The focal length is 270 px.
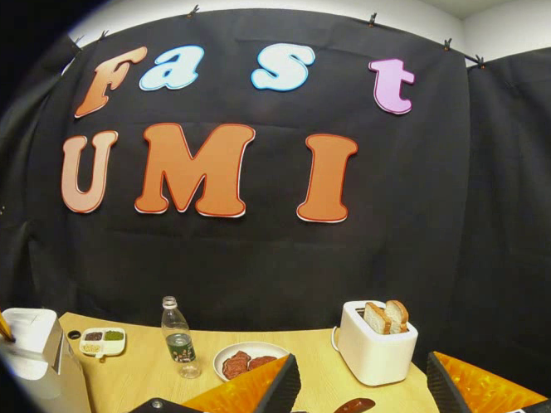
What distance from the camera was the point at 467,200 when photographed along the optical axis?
2.882 ft

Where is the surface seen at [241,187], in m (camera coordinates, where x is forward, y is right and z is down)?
(0.837, -0.111, -0.067)

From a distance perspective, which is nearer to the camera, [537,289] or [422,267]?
[537,289]

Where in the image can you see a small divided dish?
[101,341]

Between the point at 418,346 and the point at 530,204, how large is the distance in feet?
2.484

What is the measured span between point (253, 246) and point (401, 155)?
64.9cm

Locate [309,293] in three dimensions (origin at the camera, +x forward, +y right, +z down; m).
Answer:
(0.865, 0.105, 0.339)

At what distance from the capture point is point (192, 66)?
81.5 cm

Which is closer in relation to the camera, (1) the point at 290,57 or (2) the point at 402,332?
(2) the point at 402,332

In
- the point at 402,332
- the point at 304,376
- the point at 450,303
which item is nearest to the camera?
the point at 402,332

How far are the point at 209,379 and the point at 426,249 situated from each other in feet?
2.952

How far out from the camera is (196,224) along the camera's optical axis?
825 mm

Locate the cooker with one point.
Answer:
[41,367]

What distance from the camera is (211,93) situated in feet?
2.689

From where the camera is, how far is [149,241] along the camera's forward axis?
810 mm

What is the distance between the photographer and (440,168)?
0.908 m

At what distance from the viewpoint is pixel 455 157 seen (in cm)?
91.6

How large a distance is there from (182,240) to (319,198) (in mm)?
473

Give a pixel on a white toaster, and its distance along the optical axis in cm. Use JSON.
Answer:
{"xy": [372, 342], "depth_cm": 42.5}

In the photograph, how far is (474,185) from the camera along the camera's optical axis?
0.854 m

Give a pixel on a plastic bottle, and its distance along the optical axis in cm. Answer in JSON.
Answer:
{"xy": [178, 339], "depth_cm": 48.8}
